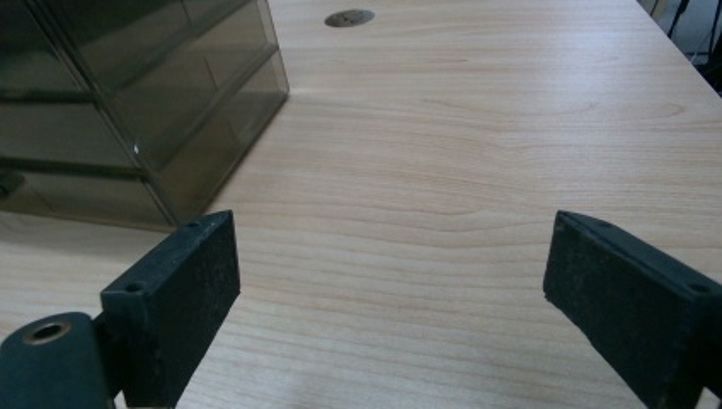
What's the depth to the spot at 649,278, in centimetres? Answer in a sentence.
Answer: The distance from the camera to the spot at 649,278 is 6.5cm.
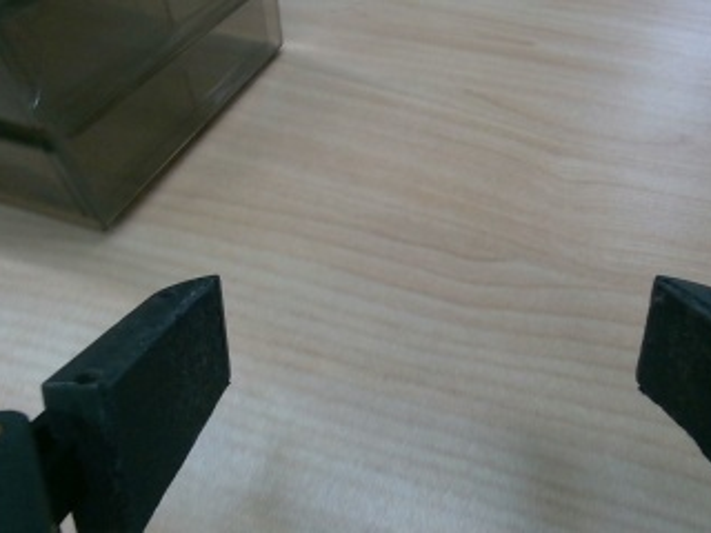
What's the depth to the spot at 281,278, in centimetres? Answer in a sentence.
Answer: The distance from the camera to the spot at 281,278 is 15.3cm.
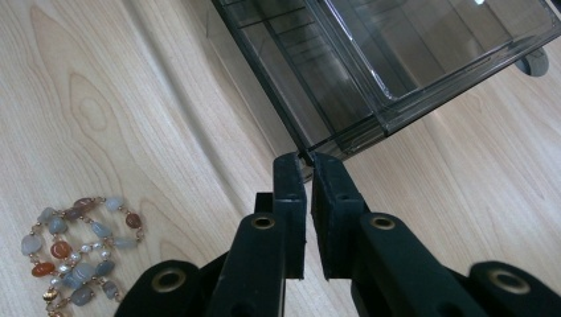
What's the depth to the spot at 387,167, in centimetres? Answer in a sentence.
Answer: The distance from the camera to the spot at 387,167 is 22.3cm.
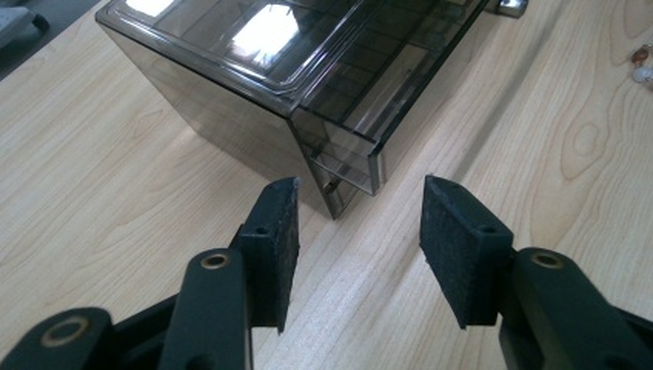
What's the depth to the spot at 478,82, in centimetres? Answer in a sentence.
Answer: The distance from the camera to the spot at 478,82 is 23.3cm.
